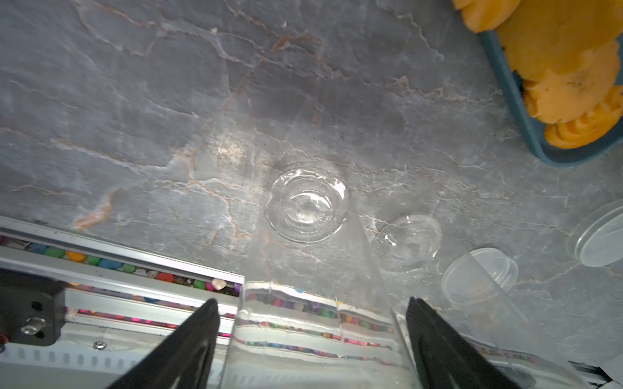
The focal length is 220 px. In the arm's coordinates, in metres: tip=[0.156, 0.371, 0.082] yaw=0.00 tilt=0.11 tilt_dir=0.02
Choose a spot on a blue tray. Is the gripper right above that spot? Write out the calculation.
Blue tray: pixel (556, 157)
Spot straight below the gripper: (303, 215)
Error right in the picture ≈ 0.169 m
Error up in the picture ≈ 0.042 m
Picture right, in the arm's axes = (cos(yaw), sin(yaw)) = (cos(0.00), sin(0.00)) = (1.000, 0.000)
Picture up, in the arm's axes = (-sin(yaw), cos(yaw)) = (0.000, 1.000)
Move = error right * picture right + error up * picture up = 0.169 * (1.000, 0.000) + 0.042 * (0.000, 1.000) = (0.169, 0.042) m
New position = tip + move = (0.156, 0.371) + (0.169, 0.042) = (0.325, 0.413) m
Distance to move = sqrt(0.169^2 + 0.042^2) = 0.174 m
Lined up (within 0.02 m)? 0.174 >= 0.02, so no
